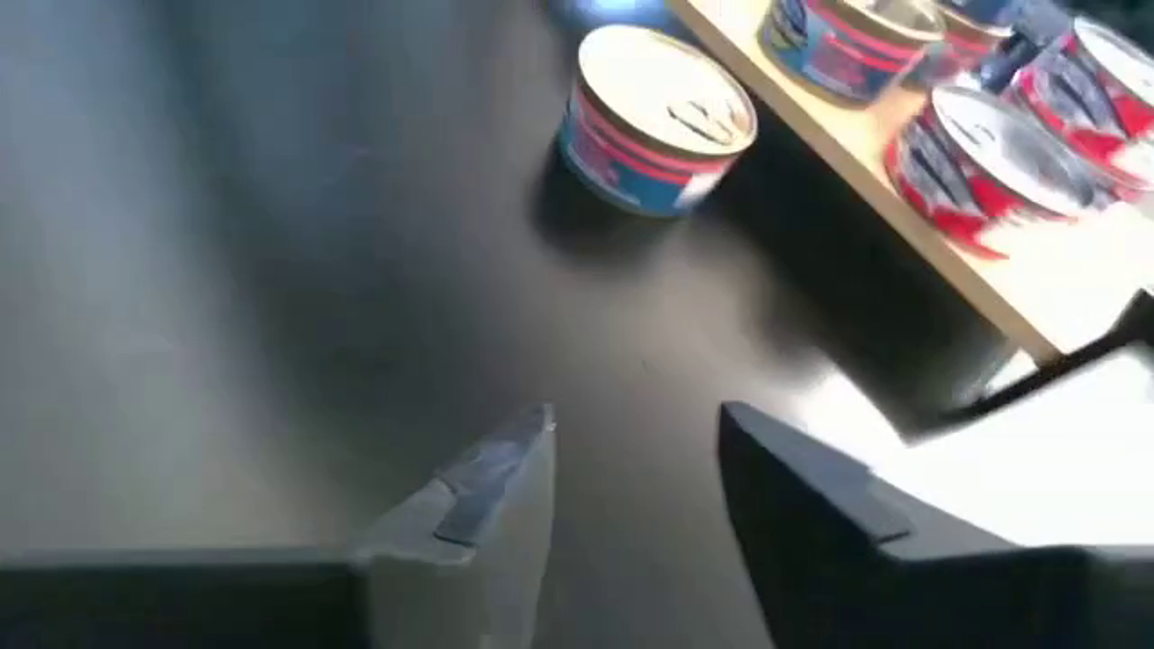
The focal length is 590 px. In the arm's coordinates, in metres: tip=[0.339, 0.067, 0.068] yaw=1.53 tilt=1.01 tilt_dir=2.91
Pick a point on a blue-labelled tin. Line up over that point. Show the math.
Blue-labelled tin: pixel (851, 44)
Going straight down, the gripper lands at: (544, 539)
Offset right in the image ≈ 0.123 m
Offset up in the image ≈ 0.221 m
Image right, in the arm's axes = (cos(yaw), sin(yaw)) = (cos(1.53), sin(1.53)) = (0.041, 0.999)
Image up, in the arm's axes = (-sin(yaw), cos(yaw)) = (-0.999, 0.041)
Move = offset right × image right + offset up × image up = 0.123 × (0.041, 0.999) + 0.221 × (-0.999, 0.041) = (-0.216, 0.132) m
New position = tip + move = (0.339, 0.067) + (-0.216, 0.132) = (0.123, 0.199) m
Distance to move = √((-0.216)² + 0.132²) = 0.253 m
Lined up already (within 0.02 m)? 0.253 ≥ 0.02, so no
